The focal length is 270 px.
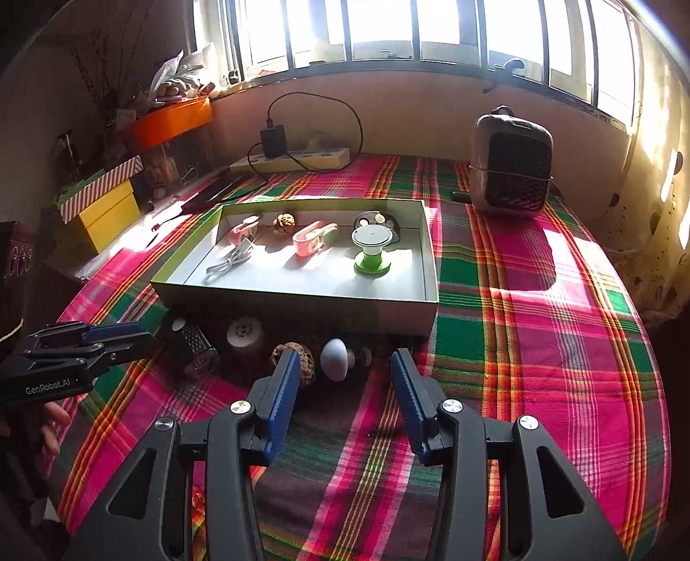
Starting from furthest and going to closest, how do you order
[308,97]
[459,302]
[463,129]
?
[308,97] > [463,129] > [459,302]

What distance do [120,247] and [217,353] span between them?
0.39m

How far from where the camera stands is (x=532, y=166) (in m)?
0.24

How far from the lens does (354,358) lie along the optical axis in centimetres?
15.8

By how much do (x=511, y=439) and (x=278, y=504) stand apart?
0.12 metres

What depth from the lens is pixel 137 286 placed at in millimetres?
259

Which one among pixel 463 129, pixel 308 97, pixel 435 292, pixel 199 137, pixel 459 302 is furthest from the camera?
pixel 199 137

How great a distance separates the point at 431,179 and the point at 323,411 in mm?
395

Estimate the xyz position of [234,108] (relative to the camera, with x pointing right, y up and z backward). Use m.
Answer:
(-0.278, 0.466, -0.525)

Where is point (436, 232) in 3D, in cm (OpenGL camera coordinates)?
(10.3, 6.3, -27.7)

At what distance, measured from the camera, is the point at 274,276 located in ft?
0.79

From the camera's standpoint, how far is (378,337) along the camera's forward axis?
0.18 metres

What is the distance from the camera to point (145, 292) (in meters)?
0.25

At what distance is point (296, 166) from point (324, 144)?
0.423ft

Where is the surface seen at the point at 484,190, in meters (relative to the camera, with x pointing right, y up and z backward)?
(0.175, 0.122, -0.279)

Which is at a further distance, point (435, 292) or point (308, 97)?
point (308, 97)

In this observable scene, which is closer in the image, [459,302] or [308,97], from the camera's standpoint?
[459,302]

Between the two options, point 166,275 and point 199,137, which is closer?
point 166,275

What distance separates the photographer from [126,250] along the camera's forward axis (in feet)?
1.12

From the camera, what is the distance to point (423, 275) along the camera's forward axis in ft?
0.74

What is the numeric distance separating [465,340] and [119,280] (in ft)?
1.38

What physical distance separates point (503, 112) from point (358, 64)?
1.074ft

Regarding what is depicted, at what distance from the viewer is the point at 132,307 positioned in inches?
9.18
